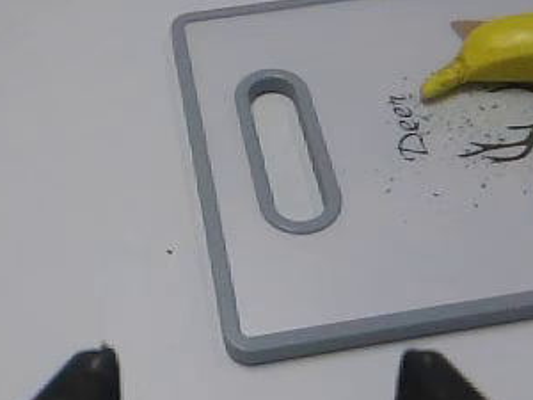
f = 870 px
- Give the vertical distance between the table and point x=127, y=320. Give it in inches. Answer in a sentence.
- Point x=127, y=320 is 0.0 inches above the table.
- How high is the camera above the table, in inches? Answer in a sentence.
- The lens's height over the table is 13.5 inches.
